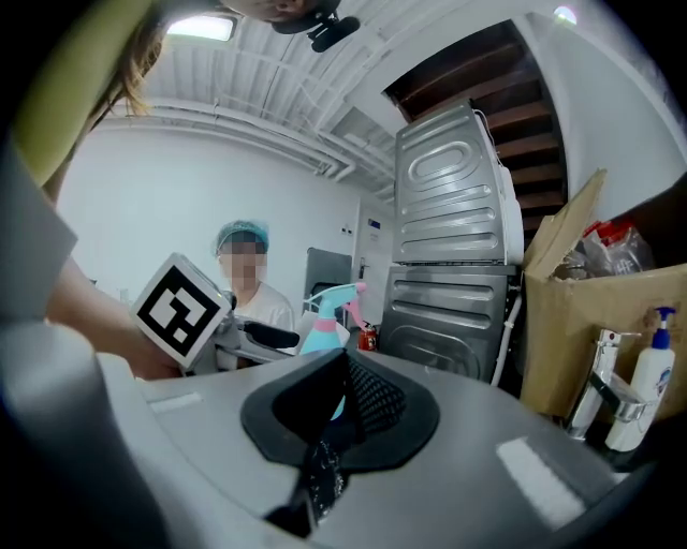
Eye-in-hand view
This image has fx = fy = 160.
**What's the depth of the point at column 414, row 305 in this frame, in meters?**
0.64

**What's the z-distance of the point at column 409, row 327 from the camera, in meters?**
0.65

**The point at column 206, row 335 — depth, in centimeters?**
9

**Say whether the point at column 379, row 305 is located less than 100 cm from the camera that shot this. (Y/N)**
N.

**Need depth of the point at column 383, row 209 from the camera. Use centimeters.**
278

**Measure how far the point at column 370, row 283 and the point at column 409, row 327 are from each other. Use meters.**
1.98

